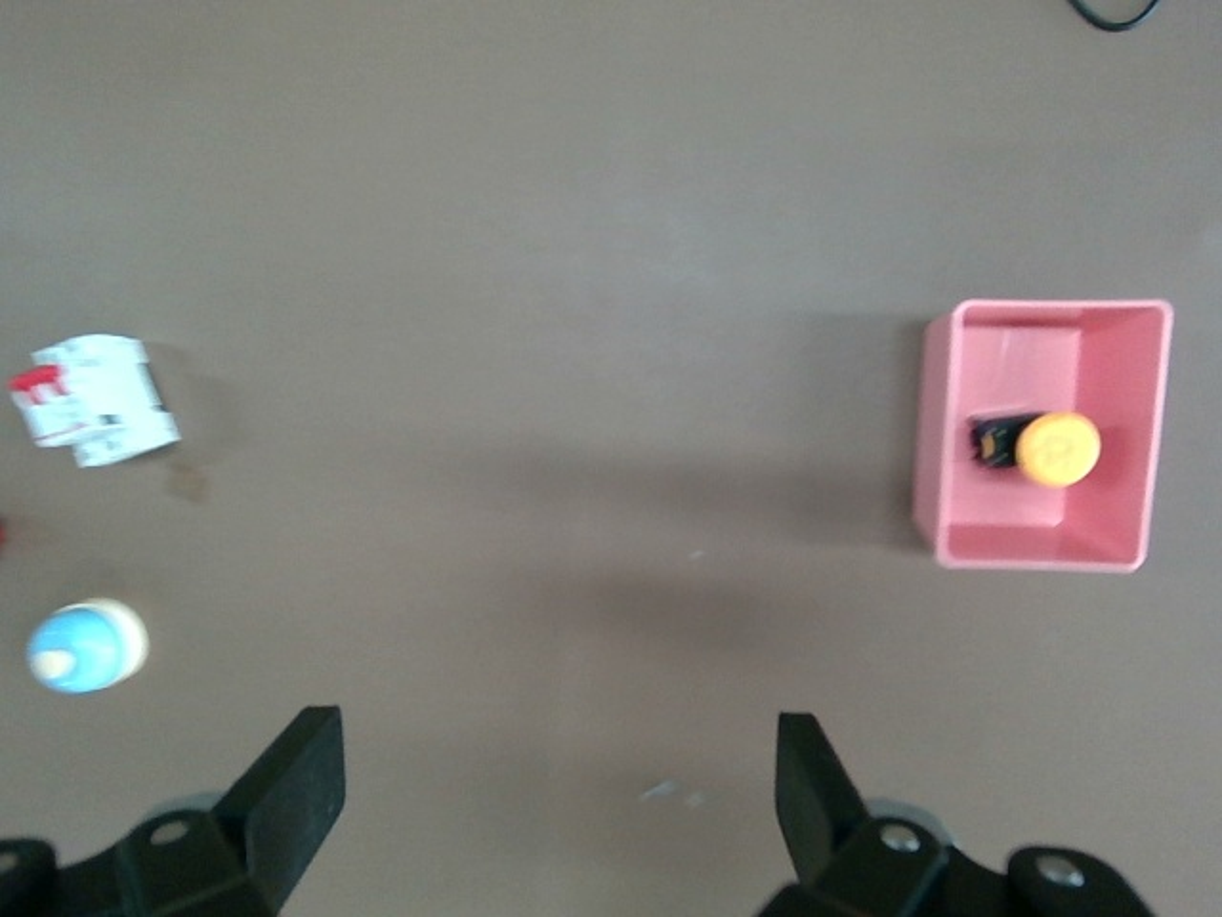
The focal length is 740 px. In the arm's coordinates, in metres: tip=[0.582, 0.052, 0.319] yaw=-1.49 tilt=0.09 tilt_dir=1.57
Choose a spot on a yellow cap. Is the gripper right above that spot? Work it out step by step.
Yellow cap: at (1058, 444)
Where the gripper would land: (640, 499)
Offset right in the image ≈ 0.222 m
Offset up in the image ≈ 0.042 m
Image right, in the arm's axes = (cos(yaw), sin(yaw)) = (cos(-1.49), sin(-1.49)) = (0.081, -0.997)
Image up, in the arm's axes = (-sin(yaw), cos(yaw)) = (0.997, 0.081)
Move = offset right × image right + offset up × image up = 0.222 × (0.081, -0.997) + 0.042 × (0.997, 0.081) = (0.060, -0.218) m
New position = tip + move = (0.582, 0.052) + (0.060, -0.218) = (0.642, -0.166) m
Length of the move = √(0.060² + (-0.218)²) = 0.226 m
Lined up (within 0.02 m)? 0.226 ≥ 0.02, so no
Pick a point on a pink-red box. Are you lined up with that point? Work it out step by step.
Pink-red box: at (1003, 358)
Where the gripper would land: (640, 499)
Offset right in the image ≈ 0.225 m
Offset up in the image ≈ 0.088 m
Image right, in the arm's axes = (cos(yaw), sin(yaw)) = (cos(-1.49), sin(-1.49)) = (0.081, -0.997)
Image up, in the arm's axes = (-sin(yaw), cos(yaw)) = (0.997, 0.081)
Move = offset right × image right + offset up × image up = 0.225 × (0.081, -0.997) + 0.088 × (0.997, 0.081) = (0.106, -0.217) m
New position = tip + move = (0.582, 0.052) + (0.106, -0.217) = (0.688, -0.165) m
Length of the move = √(0.106² + (-0.217)²) = 0.242 m
Lined up (within 0.02 m)? 0.242 ≥ 0.02, so no
